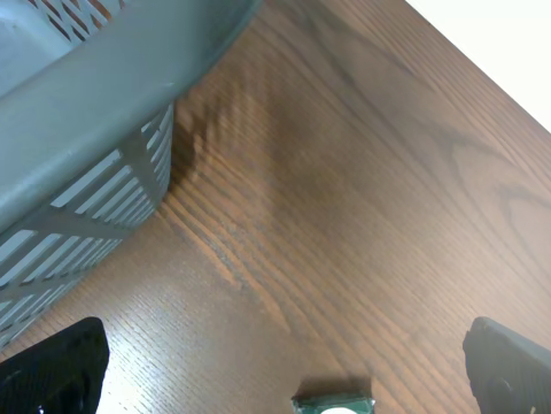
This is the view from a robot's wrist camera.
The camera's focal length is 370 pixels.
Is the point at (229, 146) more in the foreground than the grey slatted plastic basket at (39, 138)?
No
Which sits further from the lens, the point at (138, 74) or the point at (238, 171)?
The point at (238, 171)
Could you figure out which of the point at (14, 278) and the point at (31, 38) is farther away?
The point at (31, 38)
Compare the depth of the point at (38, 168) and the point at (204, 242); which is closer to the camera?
The point at (38, 168)
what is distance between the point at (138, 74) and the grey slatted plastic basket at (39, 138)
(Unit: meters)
0.025 meters
